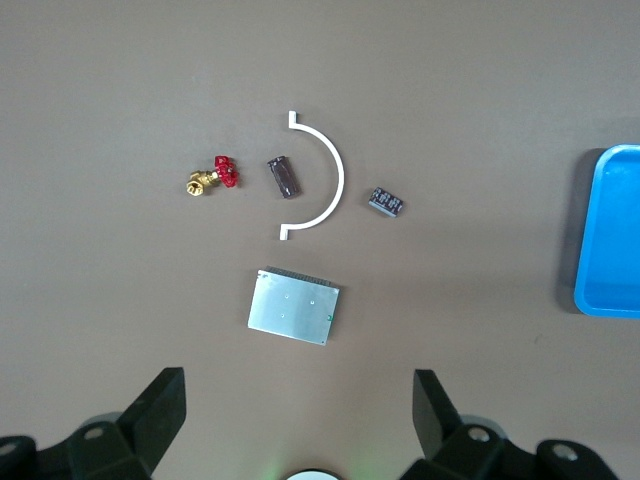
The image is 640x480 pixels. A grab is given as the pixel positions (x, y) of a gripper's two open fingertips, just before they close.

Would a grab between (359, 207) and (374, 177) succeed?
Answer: No

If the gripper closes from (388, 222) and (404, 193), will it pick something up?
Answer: Yes

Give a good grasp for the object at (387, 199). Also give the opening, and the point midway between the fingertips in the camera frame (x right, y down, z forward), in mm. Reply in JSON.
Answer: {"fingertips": [[376, 215], [393, 188]], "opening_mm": 50, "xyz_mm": [98, -67, 614]}

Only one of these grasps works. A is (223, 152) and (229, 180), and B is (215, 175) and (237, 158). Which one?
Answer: B

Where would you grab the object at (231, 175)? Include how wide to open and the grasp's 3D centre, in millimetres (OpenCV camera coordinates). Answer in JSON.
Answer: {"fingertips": [[215, 149], [242, 192]], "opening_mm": 78, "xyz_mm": [-148, -114, 609]}

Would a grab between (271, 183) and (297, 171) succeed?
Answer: Yes

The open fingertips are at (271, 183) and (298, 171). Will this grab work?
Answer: Yes

